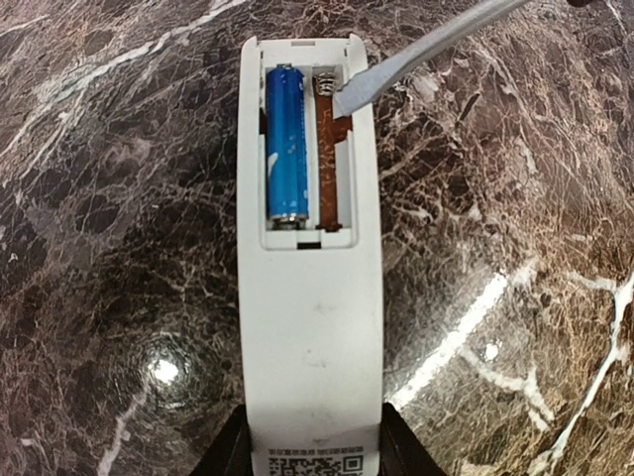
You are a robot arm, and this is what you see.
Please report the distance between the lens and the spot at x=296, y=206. 82 mm
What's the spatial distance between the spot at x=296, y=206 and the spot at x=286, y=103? 28 mm
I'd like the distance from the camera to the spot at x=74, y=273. 104 mm
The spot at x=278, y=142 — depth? 84 mm
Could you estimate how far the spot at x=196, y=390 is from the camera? 101 mm
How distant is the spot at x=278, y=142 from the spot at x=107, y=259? 74 mm
